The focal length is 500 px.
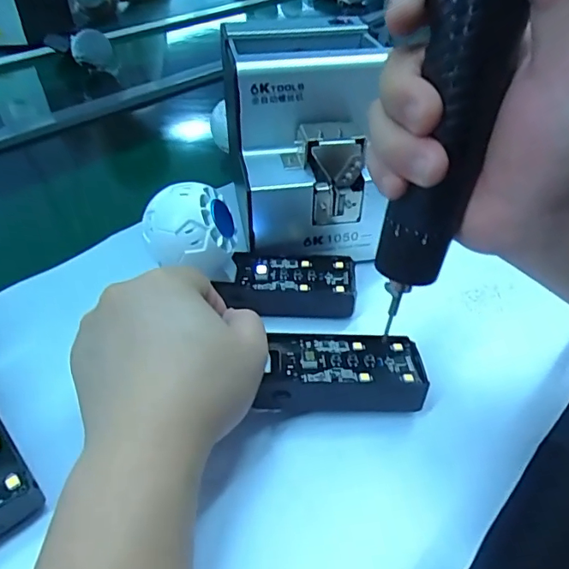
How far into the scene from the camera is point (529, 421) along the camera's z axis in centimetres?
31.0

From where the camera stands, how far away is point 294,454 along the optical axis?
11.15 inches

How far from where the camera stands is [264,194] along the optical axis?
0.355m

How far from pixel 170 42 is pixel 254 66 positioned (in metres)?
0.999

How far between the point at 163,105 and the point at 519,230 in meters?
0.703

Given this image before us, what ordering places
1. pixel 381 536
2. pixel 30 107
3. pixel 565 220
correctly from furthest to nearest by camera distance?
1. pixel 30 107
2. pixel 381 536
3. pixel 565 220

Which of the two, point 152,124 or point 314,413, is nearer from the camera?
point 314,413

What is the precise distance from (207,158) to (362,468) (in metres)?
0.824

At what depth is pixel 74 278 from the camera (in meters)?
0.417

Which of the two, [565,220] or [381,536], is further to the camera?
[381,536]

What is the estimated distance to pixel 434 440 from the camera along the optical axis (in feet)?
0.973

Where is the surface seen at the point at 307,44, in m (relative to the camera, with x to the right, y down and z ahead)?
(0.019, -0.203, 0.423)

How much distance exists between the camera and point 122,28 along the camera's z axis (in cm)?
122.7

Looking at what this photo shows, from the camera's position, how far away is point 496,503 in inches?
10.68

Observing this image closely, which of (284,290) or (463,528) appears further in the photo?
(284,290)

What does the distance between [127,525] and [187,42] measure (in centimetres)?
126.0

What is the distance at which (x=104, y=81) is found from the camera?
3.019 feet

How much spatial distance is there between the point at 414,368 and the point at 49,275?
0.297m

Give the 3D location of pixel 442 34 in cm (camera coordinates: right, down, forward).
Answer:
(6.3, -10.0, 20.0)

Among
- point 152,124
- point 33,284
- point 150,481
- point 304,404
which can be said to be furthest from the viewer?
point 152,124

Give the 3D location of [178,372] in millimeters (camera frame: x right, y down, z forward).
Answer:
(-47, 39, 225)

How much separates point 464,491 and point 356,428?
0.067 meters

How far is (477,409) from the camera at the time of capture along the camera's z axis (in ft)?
1.045
